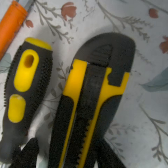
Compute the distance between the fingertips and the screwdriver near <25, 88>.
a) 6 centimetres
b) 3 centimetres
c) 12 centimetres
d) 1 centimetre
a
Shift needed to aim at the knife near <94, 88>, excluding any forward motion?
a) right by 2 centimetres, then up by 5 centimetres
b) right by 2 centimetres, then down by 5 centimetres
a
